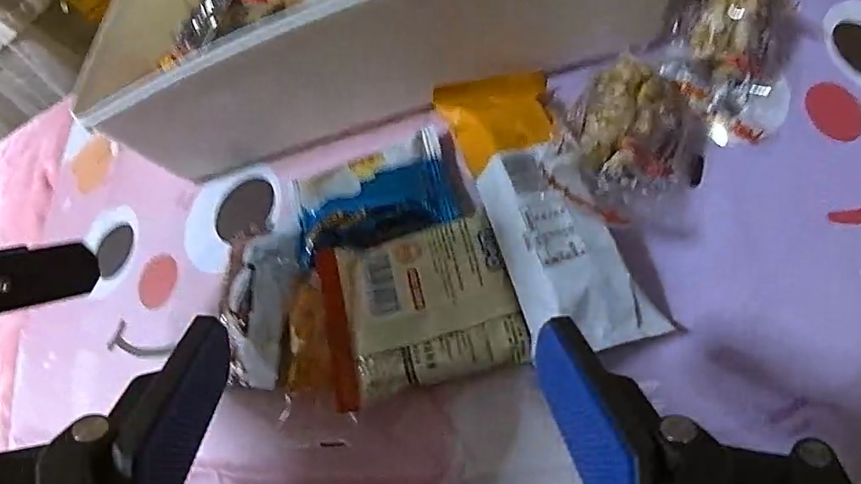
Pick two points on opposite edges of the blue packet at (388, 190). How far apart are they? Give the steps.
Actual size ≈ 6.8 cm
Endpoints: (300, 220), (445, 171)
Size in pixels = √((445 − 300)² + (220 − 171)²) = 153 px
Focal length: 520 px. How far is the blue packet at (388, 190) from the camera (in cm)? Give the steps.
Depth = focal length × actual size ÷ size in pixels = 520 × 6.8 ÷ 153 = 23.1 cm
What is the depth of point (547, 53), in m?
0.225
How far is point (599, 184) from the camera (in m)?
0.183
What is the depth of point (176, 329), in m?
0.261
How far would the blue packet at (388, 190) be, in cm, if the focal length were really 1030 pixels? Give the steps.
Depth = focal length × actual size ÷ size in pixels = 1030 × 6.8 ÷ 153 = 45.8 cm
